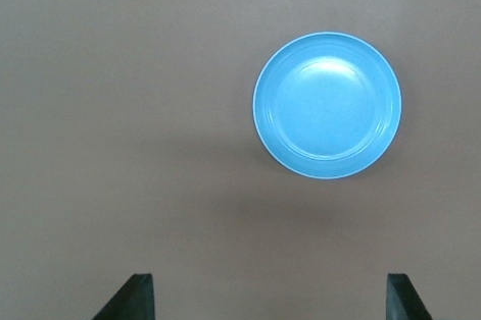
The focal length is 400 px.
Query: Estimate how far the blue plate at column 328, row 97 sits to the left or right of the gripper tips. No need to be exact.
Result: right by 5cm
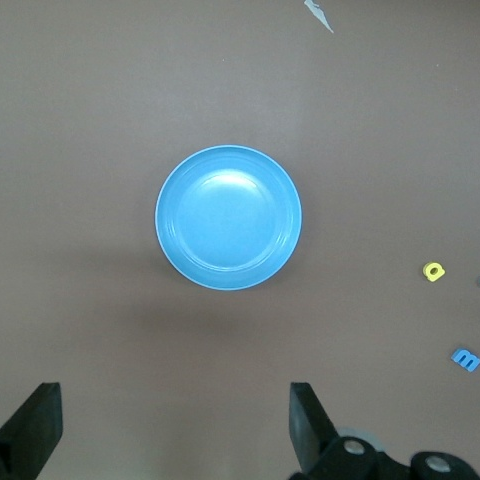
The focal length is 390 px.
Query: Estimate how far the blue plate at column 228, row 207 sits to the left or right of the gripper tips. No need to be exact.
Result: right by 5cm
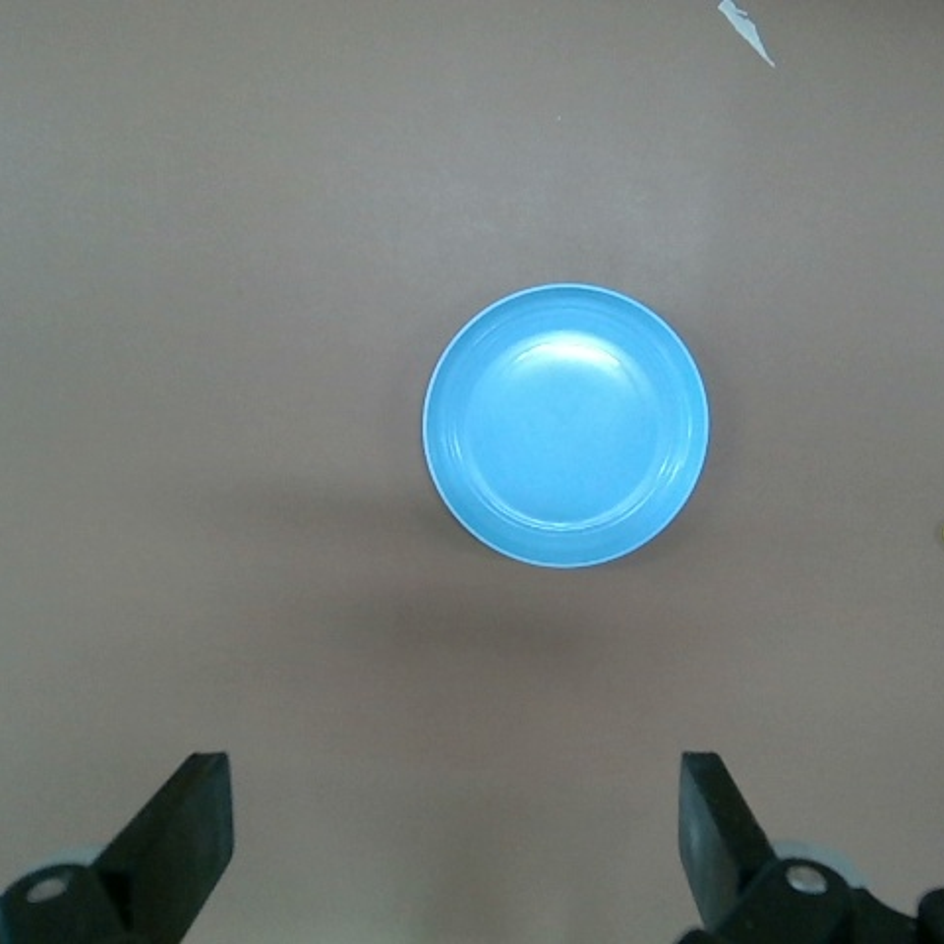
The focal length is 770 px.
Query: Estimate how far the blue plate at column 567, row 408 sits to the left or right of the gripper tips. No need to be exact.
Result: right by 5cm
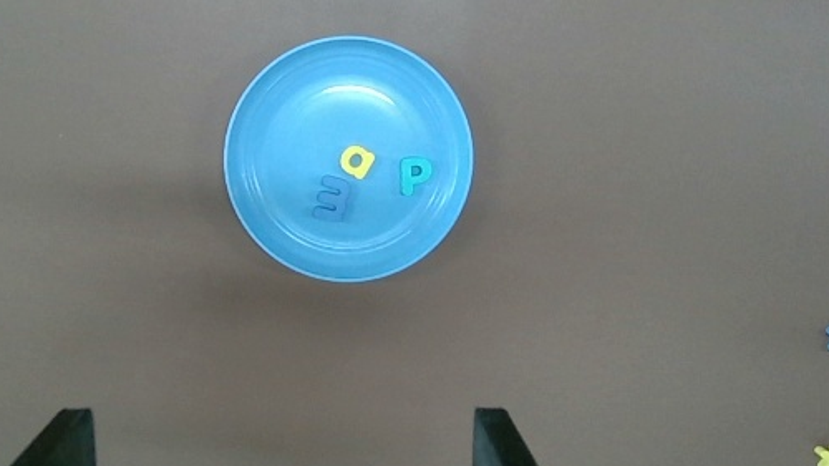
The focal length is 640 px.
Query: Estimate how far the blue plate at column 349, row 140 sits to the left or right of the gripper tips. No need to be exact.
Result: right by 3cm
